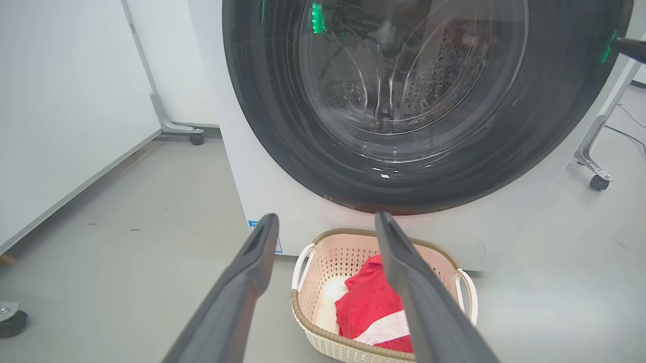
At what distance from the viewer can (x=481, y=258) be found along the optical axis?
1.701 feet

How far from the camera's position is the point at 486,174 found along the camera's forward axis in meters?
0.357

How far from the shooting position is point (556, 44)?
0.867ft

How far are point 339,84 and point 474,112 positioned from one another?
209 millimetres

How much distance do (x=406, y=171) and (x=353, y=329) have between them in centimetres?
25.6

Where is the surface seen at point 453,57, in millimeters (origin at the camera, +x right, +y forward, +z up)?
(184, 346, 170)

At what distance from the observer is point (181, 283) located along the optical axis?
1.822 ft

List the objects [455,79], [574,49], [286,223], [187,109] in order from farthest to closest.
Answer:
[187,109]
[286,223]
[455,79]
[574,49]

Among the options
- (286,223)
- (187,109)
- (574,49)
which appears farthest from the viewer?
(187,109)

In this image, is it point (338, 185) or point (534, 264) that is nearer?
point (338, 185)

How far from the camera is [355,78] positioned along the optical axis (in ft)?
1.304

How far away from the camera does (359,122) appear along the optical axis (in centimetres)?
43.3

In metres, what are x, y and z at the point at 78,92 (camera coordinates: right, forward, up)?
(-0.660, 0.644, 0.235)

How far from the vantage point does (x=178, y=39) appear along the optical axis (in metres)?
0.812

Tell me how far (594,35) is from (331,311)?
55.0 centimetres

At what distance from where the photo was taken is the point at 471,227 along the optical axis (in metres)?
0.472

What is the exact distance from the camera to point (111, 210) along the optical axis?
0.744m

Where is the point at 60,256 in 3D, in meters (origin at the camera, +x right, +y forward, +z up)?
(-0.671, 0.608, -0.201)

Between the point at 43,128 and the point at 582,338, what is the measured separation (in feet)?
4.132

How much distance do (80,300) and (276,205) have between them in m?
0.481

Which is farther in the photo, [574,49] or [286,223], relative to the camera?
[286,223]

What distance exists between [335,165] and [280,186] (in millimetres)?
129
